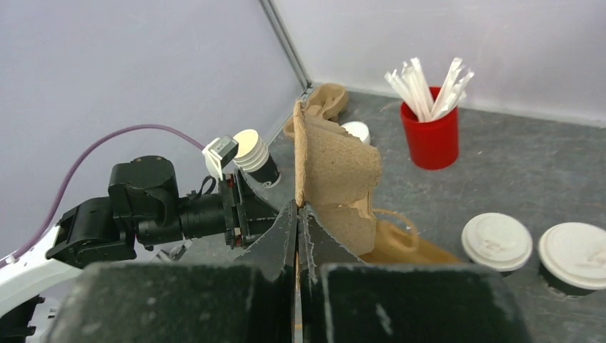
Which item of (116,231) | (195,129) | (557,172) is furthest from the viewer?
(195,129)

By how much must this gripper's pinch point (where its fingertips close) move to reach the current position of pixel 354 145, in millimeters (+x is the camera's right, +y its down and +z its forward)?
(29, -31, 12)

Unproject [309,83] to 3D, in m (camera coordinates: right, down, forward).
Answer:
(0.027, -0.316, 1.100)

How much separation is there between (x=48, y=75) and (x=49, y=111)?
71mm

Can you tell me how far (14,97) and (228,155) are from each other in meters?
0.455

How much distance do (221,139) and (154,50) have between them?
0.419 m

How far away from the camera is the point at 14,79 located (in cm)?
56.2

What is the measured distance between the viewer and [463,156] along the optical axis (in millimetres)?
683

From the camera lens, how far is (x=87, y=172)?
2.273 ft

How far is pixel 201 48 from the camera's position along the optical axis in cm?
80.2

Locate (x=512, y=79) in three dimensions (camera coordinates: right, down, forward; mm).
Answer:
(458, -201, 663)

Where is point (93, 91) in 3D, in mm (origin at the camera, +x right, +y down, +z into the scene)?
(-445, -174, 655)

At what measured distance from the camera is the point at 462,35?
654 millimetres

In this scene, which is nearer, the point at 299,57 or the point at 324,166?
the point at 324,166

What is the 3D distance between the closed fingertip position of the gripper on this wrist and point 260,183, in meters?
0.703

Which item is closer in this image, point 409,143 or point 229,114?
point 409,143

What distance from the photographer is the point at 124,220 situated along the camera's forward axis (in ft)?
1.202

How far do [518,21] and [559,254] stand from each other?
427 mm

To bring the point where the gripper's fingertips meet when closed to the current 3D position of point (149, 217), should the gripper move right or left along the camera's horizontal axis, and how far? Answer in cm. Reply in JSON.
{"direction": "left", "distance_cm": 17.9}

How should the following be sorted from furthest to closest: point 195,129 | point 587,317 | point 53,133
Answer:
point 195,129, point 53,133, point 587,317

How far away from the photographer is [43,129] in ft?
2.013

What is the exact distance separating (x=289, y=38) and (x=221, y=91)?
0.289m

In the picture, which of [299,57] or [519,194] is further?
[299,57]

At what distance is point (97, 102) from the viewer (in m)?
0.668

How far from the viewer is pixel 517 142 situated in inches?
25.59

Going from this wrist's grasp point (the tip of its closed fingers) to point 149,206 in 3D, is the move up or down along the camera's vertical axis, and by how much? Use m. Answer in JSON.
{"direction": "down", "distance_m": 0.023}

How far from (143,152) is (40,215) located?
246 mm
